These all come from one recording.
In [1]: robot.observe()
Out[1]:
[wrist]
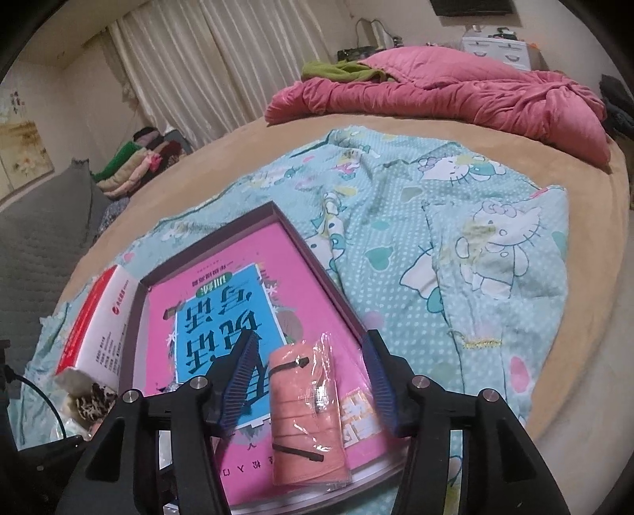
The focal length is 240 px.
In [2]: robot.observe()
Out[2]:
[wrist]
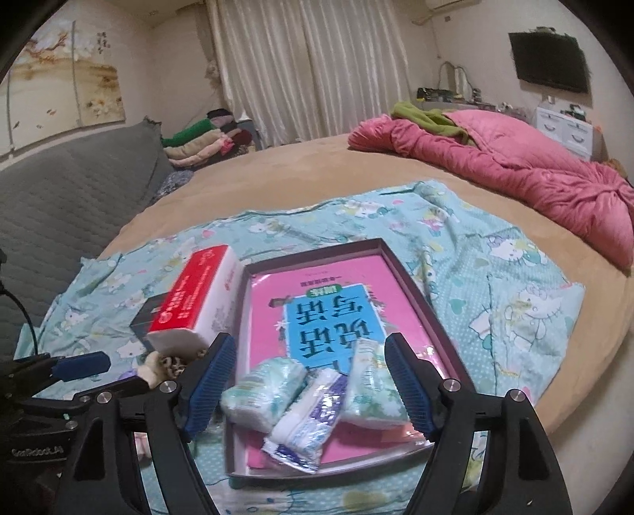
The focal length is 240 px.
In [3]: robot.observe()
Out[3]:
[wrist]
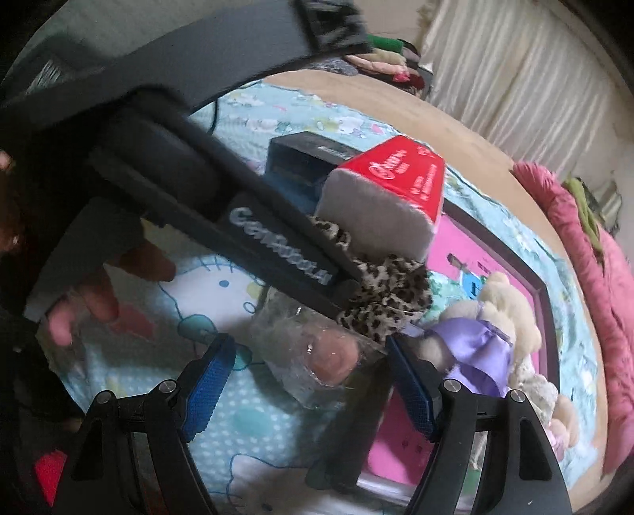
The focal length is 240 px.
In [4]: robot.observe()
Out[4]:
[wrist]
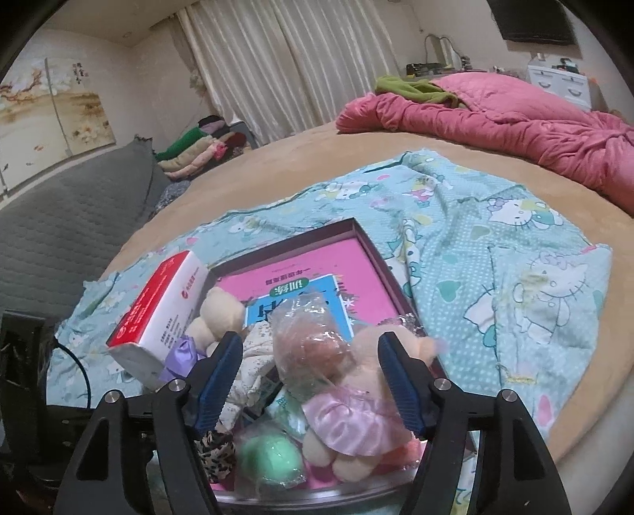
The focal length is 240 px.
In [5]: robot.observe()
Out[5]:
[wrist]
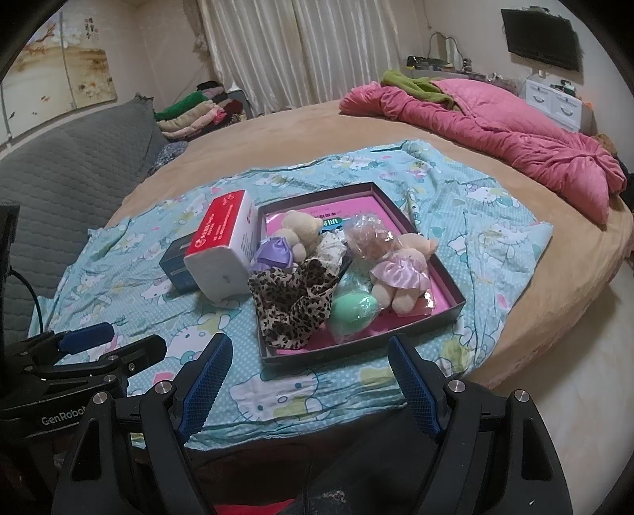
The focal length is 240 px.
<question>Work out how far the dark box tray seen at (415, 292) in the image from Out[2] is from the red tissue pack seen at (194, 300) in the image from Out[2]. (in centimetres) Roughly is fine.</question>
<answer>~26cm.</answer>
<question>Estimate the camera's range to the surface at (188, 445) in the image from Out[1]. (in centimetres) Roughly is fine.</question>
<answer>~5cm.</answer>
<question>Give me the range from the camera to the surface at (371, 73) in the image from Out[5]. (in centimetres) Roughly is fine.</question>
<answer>~223cm.</answer>
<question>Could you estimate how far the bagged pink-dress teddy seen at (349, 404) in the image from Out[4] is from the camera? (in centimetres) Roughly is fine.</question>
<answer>~12cm.</answer>
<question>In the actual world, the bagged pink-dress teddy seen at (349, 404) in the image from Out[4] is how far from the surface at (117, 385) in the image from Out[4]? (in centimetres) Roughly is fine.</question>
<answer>~38cm.</answer>
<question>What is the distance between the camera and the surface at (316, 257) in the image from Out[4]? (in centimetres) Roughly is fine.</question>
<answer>~33cm.</answer>
